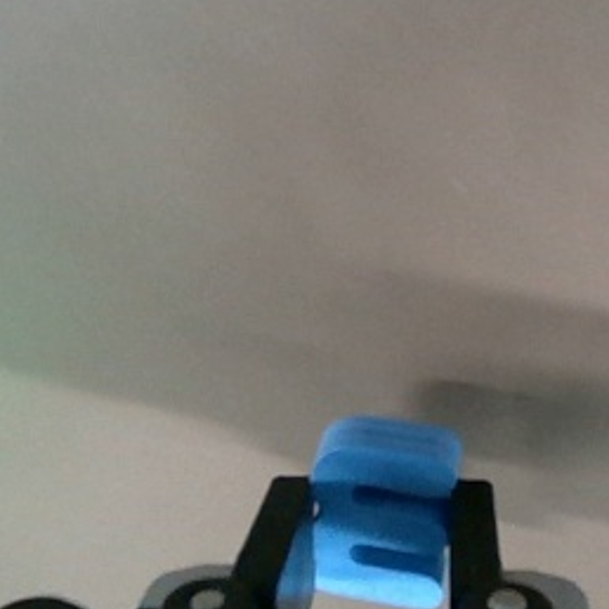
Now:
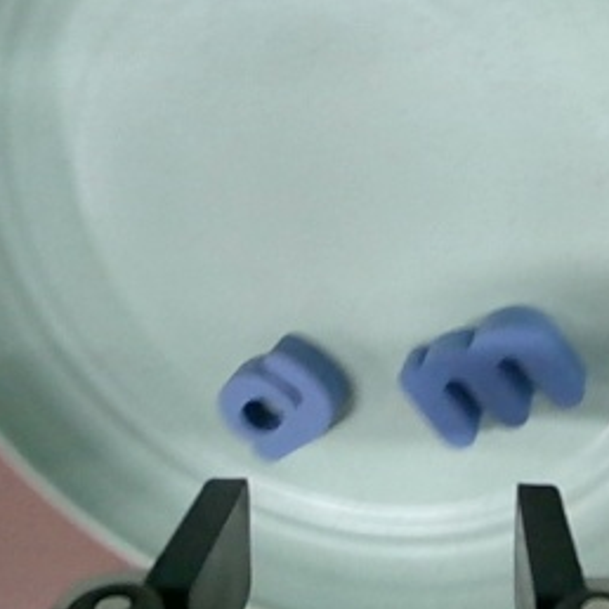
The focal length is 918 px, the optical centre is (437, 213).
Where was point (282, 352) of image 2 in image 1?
out of view
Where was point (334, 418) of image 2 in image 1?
out of view
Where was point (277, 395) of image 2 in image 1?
out of view
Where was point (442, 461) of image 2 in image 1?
out of view
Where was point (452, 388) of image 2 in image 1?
out of view
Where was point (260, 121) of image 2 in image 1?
out of view
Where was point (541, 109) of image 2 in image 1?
out of view
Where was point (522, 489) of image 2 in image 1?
on the gripper
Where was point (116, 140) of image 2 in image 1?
out of view
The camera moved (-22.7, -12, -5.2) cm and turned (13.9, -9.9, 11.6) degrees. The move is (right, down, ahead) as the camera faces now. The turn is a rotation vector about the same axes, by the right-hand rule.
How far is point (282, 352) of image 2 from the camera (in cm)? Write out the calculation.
Match in image 1: out of view, so can't triangulate
Estimated depth ≈ 21.1 cm
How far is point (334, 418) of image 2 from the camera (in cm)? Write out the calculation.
Match in image 1: out of view, so can't triangulate
Estimated depth ≈ 21.5 cm
